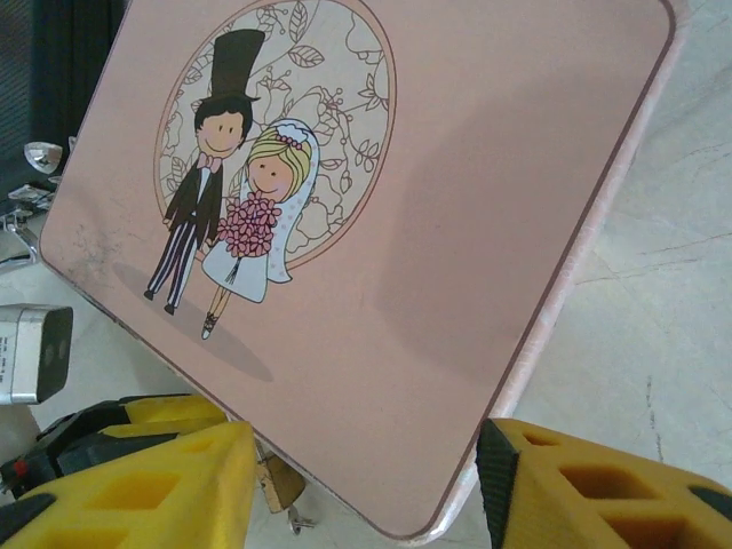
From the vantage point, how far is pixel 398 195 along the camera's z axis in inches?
5.79

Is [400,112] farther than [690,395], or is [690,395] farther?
[690,395]

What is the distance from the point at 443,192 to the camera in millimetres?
140

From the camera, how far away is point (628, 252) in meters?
0.19

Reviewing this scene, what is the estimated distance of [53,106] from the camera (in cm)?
30.0

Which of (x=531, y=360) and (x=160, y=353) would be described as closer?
(x=531, y=360)

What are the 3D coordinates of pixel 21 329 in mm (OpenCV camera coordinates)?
(-149, 24, 195)

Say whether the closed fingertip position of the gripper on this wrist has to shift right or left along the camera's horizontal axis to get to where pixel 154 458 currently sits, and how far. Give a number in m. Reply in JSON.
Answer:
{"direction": "left", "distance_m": 0.036}

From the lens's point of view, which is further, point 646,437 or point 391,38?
point 646,437

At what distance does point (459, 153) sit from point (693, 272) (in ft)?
0.38

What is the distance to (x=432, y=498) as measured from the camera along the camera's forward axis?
13.0cm

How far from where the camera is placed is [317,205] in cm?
16.1

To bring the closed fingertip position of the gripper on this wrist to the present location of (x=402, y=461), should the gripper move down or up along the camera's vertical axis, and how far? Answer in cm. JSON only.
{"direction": "down", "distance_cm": 2.1}

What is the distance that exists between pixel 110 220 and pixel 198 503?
0.19m

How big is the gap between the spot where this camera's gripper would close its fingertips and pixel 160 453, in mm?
40

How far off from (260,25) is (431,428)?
0.554 feet

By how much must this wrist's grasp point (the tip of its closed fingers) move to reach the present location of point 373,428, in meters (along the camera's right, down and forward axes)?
(0.003, 0.013, 0.049)

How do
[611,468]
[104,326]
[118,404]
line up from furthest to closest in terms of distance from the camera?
1. [104,326]
2. [118,404]
3. [611,468]

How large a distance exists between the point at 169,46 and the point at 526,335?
0.660 ft

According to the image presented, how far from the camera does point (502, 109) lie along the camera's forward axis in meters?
0.14

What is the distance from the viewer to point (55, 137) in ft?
0.97

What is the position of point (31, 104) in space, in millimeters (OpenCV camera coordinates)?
(-217, -113, 293)

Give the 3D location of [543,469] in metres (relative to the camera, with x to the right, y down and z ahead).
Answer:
(0.028, 0.030, 0.068)

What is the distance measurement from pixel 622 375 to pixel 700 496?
14.1 centimetres

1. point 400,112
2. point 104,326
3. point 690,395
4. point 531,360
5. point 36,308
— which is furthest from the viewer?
point 104,326

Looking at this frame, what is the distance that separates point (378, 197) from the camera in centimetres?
15.1

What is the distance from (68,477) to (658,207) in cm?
21.6
